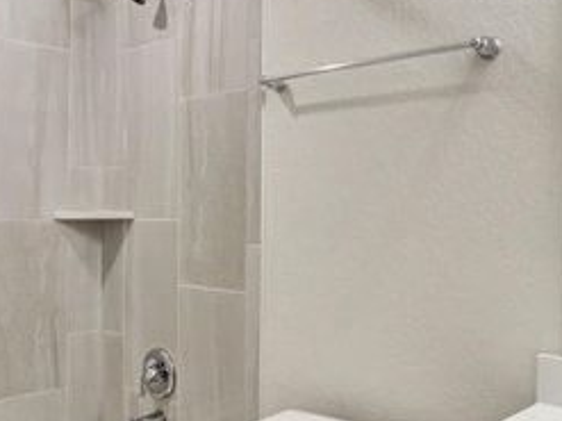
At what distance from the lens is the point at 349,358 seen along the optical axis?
5.48 feet

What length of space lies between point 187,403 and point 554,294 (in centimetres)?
124

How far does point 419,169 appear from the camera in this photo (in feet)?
5.08

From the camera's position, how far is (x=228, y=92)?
1.99 meters

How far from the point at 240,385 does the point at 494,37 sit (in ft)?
3.93

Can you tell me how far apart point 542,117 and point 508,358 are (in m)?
0.52

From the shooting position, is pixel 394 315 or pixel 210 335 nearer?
pixel 394 315

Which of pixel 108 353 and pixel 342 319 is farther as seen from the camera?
pixel 108 353

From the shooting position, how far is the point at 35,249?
2.21 metres

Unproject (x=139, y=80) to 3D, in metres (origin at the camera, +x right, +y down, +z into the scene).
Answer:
(-0.52, -0.46, 2.28)

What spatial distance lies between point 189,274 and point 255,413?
497 mm

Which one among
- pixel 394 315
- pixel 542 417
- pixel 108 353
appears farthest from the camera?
pixel 108 353

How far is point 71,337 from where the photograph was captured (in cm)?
230

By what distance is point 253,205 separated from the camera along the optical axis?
190 cm

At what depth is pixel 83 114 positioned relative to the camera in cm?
237

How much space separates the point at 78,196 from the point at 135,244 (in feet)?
0.98

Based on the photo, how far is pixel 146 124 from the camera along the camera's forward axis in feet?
7.38

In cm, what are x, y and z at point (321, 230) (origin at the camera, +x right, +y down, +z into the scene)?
(10, 6, 174)

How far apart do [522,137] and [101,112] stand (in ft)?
5.18

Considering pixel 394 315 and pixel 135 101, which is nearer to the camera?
pixel 394 315

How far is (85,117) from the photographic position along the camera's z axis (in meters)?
2.37

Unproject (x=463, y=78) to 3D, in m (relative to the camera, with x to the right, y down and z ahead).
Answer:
(0.41, -0.30, 1.48)

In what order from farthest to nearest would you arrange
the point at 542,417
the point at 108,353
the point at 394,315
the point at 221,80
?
the point at 108,353 → the point at 221,80 → the point at 394,315 → the point at 542,417
